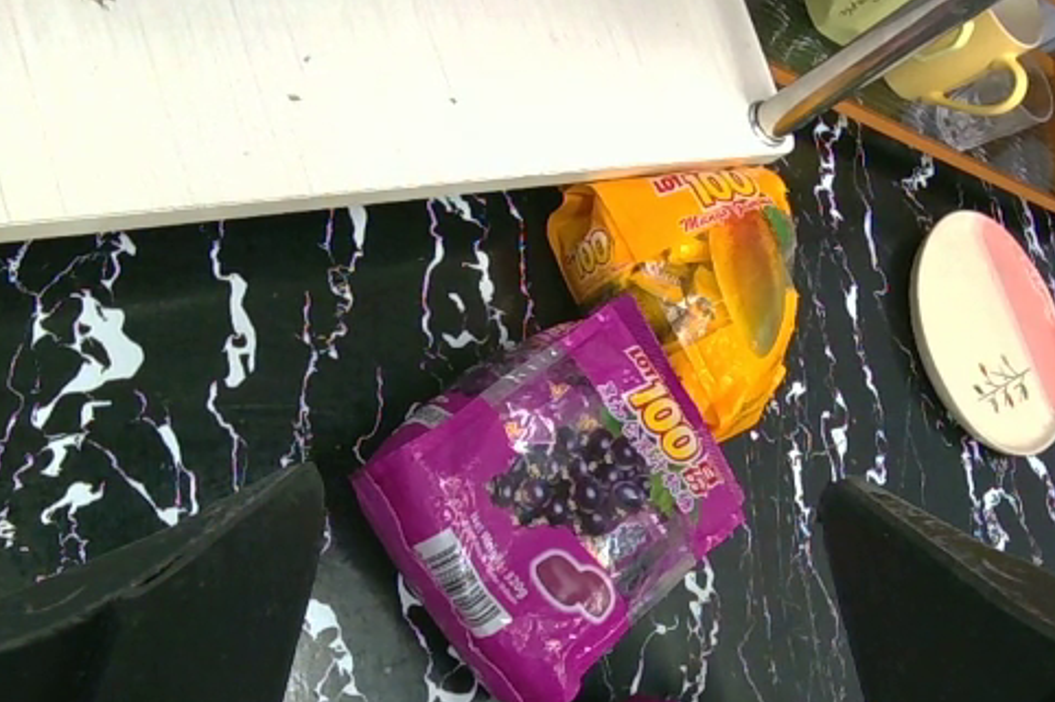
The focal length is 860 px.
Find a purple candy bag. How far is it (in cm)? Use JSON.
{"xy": [543, 499], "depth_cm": 36.9}
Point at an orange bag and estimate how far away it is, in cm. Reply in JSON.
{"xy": [699, 246], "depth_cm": 44.6}
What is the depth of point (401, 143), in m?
0.373
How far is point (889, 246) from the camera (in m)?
0.670
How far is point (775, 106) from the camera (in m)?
0.501
